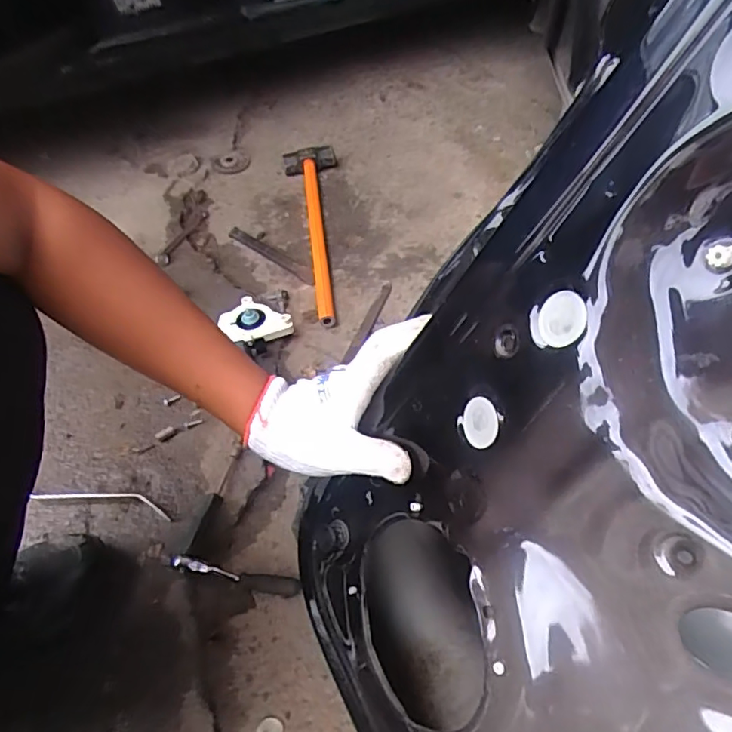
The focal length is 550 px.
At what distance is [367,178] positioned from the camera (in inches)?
40.39

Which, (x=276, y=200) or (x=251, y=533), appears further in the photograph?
(x=276, y=200)

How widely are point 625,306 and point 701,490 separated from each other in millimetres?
99

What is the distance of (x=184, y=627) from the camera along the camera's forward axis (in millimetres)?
612

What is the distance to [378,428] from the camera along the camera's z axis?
417 millimetres

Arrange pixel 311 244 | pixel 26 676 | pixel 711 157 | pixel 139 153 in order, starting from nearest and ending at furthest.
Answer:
pixel 711 157 < pixel 26 676 < pixel 311 244 < pixel 139 153

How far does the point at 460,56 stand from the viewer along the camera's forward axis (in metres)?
1.028

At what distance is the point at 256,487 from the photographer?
71.1cm

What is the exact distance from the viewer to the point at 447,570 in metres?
0.503

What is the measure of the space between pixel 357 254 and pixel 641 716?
2.529 feet

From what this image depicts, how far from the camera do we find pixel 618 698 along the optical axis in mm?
301

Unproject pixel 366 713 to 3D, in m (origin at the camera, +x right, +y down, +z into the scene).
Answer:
(0.000, 0.271, 0.427)

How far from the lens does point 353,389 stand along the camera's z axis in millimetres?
416

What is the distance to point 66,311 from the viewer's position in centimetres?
40.3

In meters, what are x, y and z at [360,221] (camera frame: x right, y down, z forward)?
(-0.010, -0.256, 0.978)

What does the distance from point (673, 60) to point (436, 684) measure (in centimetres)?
49.6

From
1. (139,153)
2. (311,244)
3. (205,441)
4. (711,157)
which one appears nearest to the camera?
(711,157)

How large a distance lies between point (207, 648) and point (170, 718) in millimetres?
70

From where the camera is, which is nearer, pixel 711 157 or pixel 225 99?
pixel 711 157

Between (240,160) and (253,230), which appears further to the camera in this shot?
(240,160)

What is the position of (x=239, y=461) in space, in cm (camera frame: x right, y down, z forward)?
(-16.7, 12.6, 72.7)

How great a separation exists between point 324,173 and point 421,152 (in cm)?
18.5

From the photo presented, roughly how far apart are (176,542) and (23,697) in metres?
0.201
